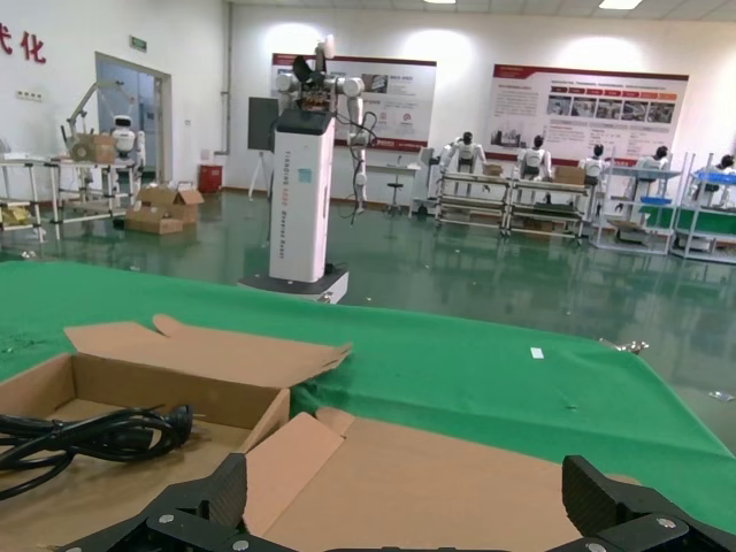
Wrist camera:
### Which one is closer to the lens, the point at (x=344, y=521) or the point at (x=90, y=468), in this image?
the point at (x=344, y=521)

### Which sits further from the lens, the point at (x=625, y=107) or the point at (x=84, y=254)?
the point at (x=625, y=107)

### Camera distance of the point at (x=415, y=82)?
6.21 m

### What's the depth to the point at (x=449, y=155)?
6.05 m

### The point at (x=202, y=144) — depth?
6.69 m

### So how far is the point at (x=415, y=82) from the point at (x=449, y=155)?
1.16 m

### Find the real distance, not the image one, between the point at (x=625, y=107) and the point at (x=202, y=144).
5.93 m

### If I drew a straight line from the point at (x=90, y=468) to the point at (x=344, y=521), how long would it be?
0.23 m

